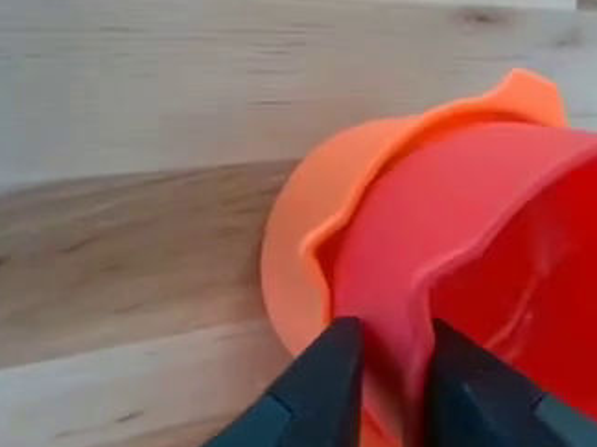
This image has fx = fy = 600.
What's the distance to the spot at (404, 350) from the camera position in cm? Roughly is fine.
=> 9
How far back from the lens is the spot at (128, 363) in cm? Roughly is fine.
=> 16
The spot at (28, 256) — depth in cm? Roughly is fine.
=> 15
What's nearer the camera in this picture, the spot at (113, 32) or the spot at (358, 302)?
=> spot at (358, 302)
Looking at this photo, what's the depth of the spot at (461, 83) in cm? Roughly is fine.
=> 19
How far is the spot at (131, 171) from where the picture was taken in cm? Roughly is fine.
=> 16
